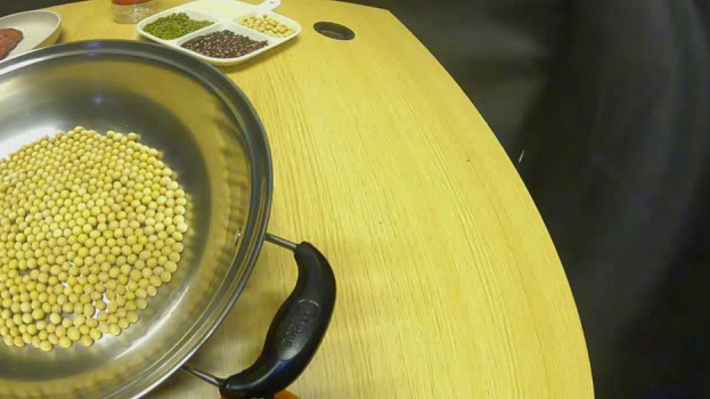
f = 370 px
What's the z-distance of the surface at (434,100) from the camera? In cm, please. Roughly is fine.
About 39 centimeters.

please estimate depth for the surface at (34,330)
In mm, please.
Looks like 121 millimeters.

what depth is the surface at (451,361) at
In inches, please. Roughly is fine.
Estimated at 8 inches.

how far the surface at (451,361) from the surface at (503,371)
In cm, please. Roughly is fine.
It's about 5 centimeters.

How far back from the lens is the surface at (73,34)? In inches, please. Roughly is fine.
Depth: 13 inches.

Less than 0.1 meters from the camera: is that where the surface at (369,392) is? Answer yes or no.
no

